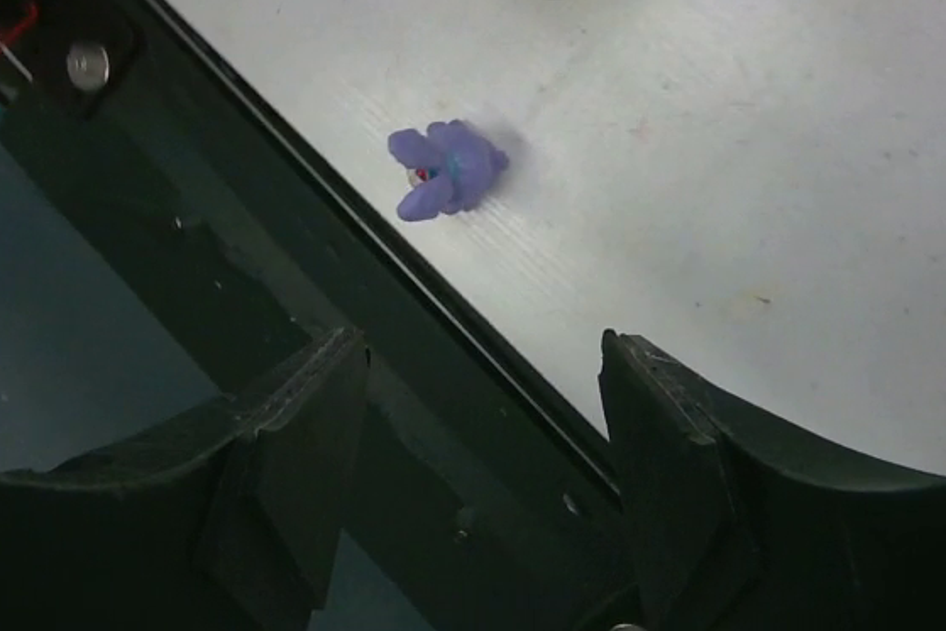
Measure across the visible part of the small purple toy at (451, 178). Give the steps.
Actual size ~ 4.4 cm
Opposite edges: (440, 123), (458, 211)
Size in the image = sqrt((458 - 440)**2 + (211 - 123)**2) = 90 px
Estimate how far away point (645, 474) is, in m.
0.11
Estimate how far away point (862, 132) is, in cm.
29.9
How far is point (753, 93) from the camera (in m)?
0.31
